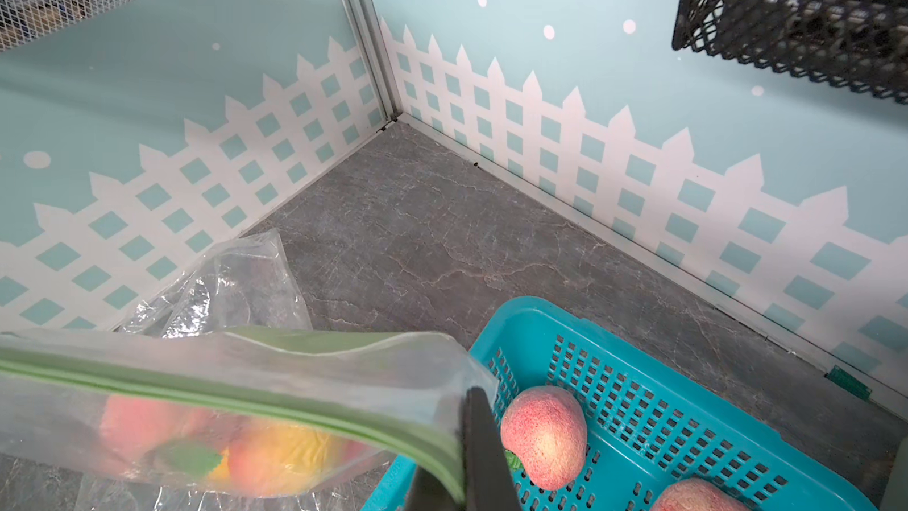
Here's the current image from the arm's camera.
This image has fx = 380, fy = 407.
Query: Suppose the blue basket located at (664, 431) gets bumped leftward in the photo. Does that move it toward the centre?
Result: Yes
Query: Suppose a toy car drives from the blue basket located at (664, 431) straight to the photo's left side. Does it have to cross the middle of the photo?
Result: Yes
